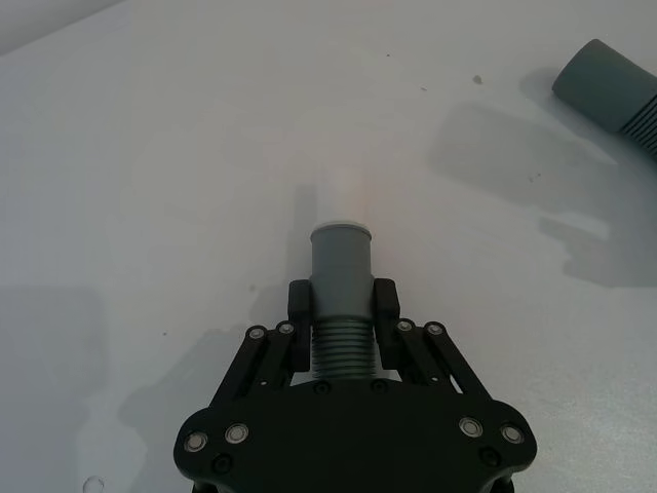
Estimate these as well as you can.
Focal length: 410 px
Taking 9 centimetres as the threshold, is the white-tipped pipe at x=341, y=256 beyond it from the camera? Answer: Yes
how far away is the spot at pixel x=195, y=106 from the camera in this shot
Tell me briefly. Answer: 23.3 centimetres or so.
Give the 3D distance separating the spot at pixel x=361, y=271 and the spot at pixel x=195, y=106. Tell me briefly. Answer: That's roughly 14.5 centimetres.
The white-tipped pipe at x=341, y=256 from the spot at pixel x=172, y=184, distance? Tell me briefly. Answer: Roughly 10.6 centimetres.
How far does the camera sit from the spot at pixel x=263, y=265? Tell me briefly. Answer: 20.2 centimetres.
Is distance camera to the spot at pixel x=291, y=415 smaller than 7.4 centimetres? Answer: No
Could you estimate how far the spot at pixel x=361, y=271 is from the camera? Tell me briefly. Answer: I'd say 16.8 centimetres.
